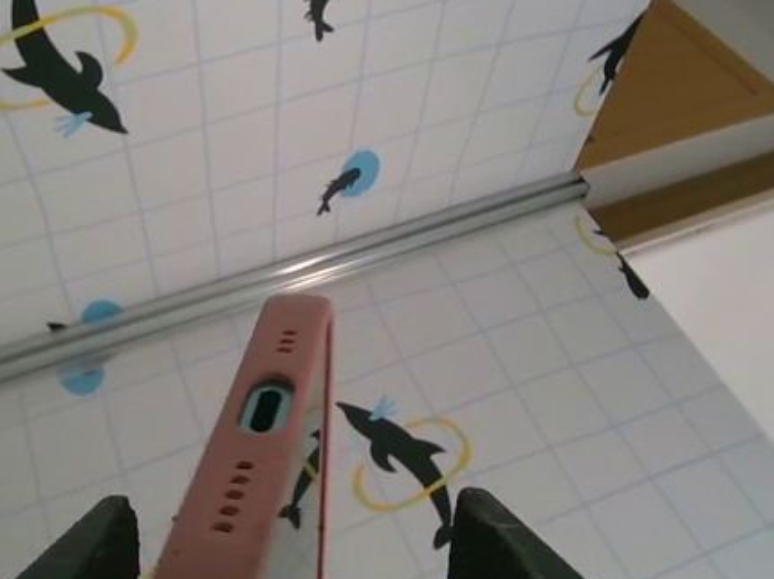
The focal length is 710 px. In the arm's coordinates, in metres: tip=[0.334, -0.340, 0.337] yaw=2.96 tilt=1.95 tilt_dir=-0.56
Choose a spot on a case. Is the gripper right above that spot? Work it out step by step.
Case: pixel (251, 516)
Going straight down, the gripper lands at: (280, 536)
Gap right in the image ~ -0.002 m
Gap up in the image ~ -0.004 m
Image right, in the arm's axes = (cos(yaw), sin(yaw)) = (cos(2.96), sin(2.96)) = (-0.984, 0.181)
Image up, in the arm's axes = (-sin(yaw), cos(yaw)) = (-0.181, -0.984)
Move = gap right * image right + gap up * image up = -0.002 * (-0.984, 0.181) + (-0.004) * (-0.181, -0.984) = (0.003, 0.004) m
Target = tip + move = (0.334, -0.340) + (0.003, 0.004) = (0.337, -0.336) m
Distance to move = sqrt(0.003**2 + 0.004**2) = 0.005 m
Lined up (within 0.02 m)? 0.005 < 0.02, so yes
